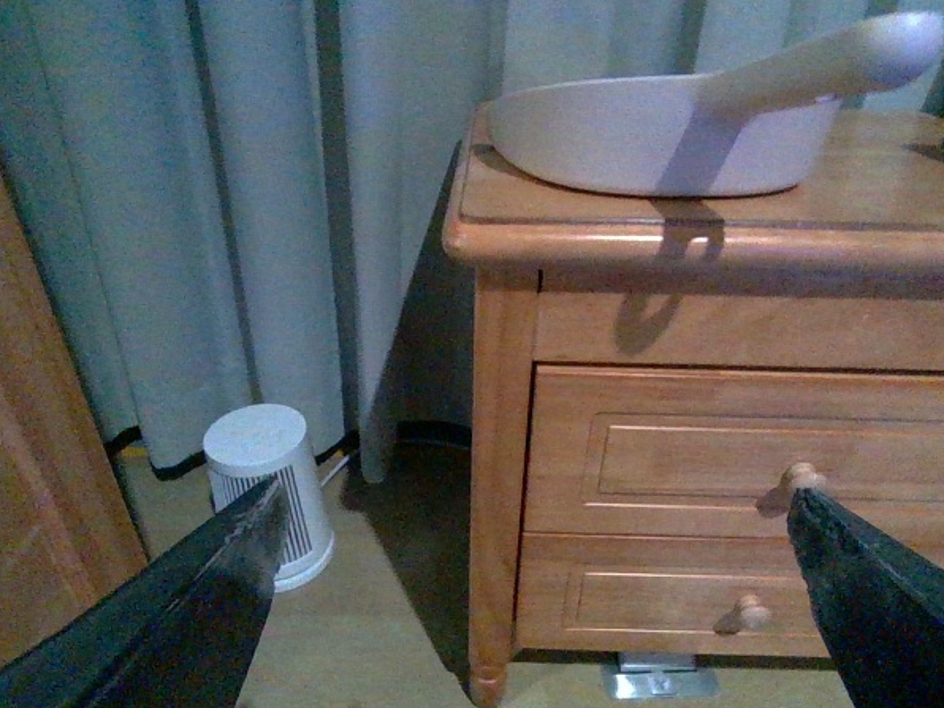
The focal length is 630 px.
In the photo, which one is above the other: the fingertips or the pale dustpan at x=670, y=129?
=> the pale dustpan at x=670, y=129
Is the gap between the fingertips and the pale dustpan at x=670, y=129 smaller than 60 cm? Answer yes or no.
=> yes
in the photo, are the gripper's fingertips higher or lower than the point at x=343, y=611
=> higher
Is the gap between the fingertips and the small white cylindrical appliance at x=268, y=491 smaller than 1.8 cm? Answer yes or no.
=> no
